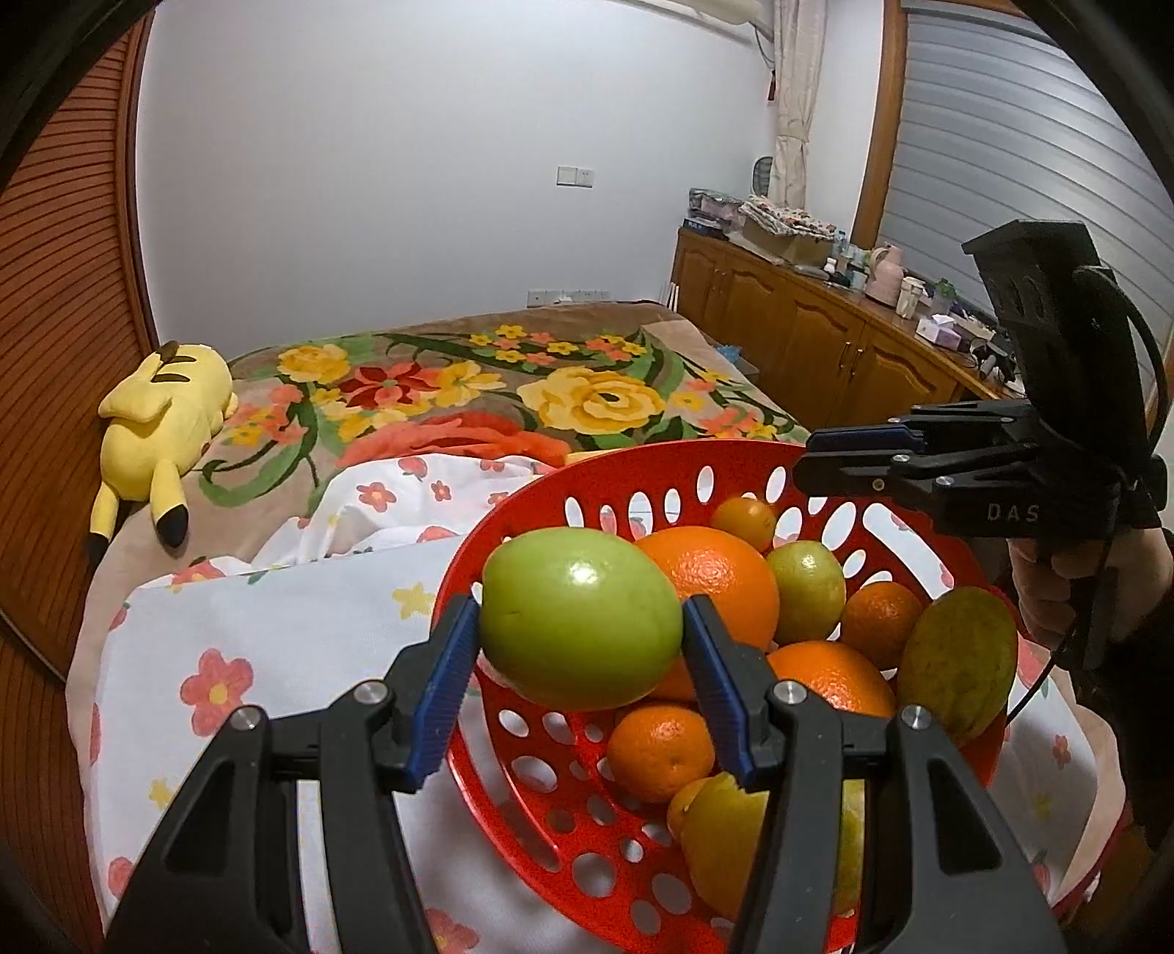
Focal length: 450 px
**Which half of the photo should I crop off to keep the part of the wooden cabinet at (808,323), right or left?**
left

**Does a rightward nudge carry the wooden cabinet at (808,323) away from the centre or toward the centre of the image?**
away from the centre

